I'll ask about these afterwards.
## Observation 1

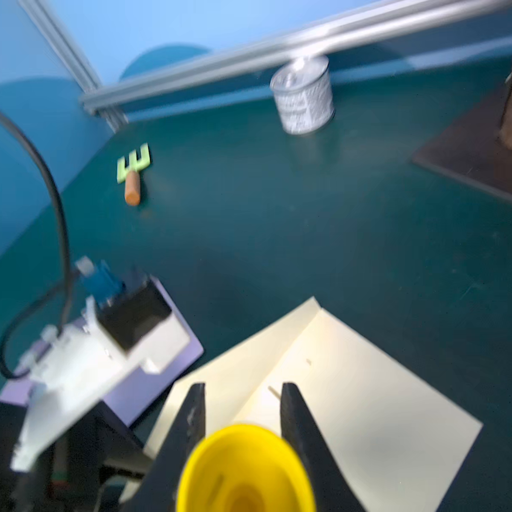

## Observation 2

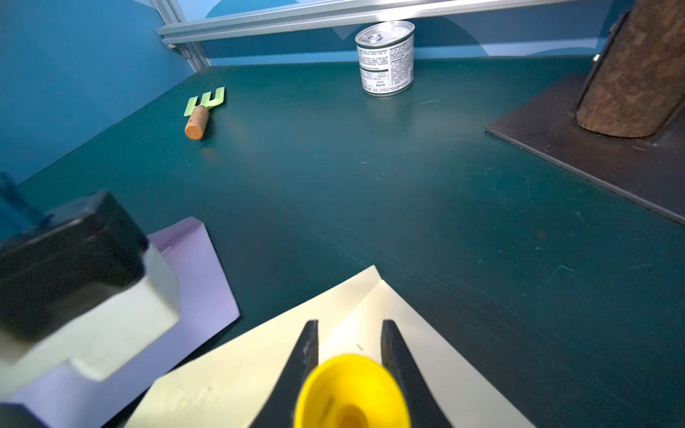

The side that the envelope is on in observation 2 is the left.
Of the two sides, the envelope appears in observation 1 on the right.
